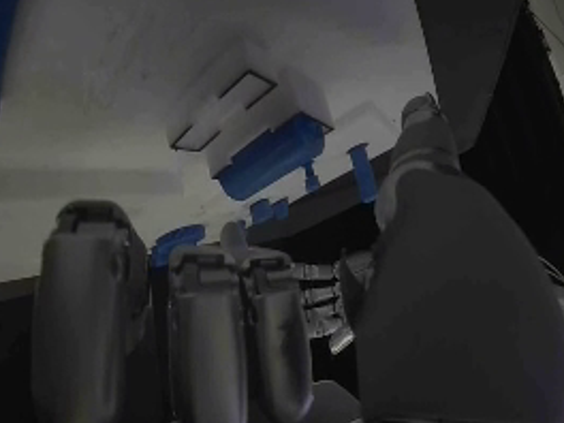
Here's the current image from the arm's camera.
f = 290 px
Longest visible extent of the blue block located at (295, 144), in centimetres? Round it. Digits only. 6
